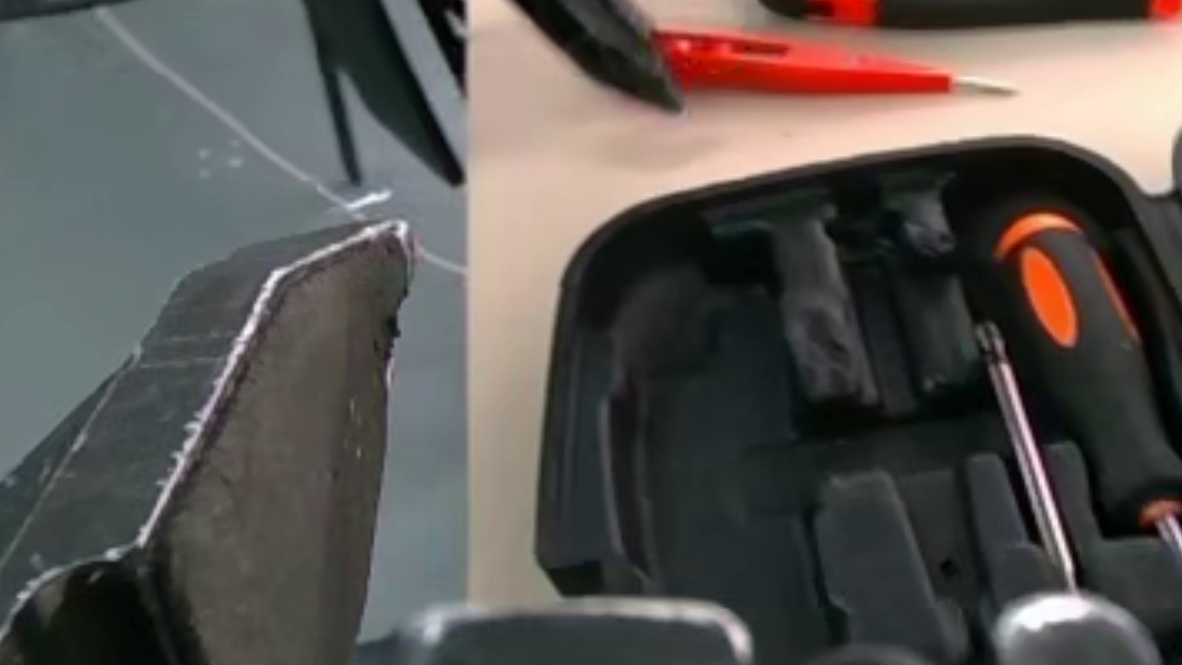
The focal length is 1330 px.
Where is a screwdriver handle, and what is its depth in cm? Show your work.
Pixel: (1073, 342)
Edges: (1034, 386), (1135, 335)
Span in pixels = sqrt((1135 - 1034)^2 + (386 - 335)^2) = 113 px
True span ≈ 2.4 cm
Depth = focal length * true span / span in pixels = 1330 * 2.4 / 113 = 28.2 cm
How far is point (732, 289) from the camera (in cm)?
33.1
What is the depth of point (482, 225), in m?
0.38
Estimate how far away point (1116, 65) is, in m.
0.40
